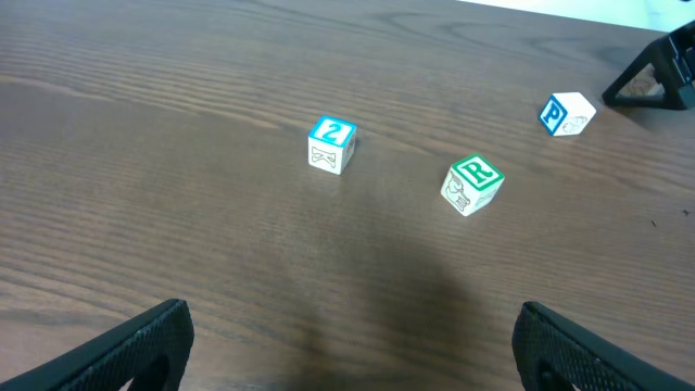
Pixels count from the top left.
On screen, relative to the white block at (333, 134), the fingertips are lower.
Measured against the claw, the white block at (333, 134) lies left.
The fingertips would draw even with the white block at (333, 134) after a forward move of 0.19 metres.
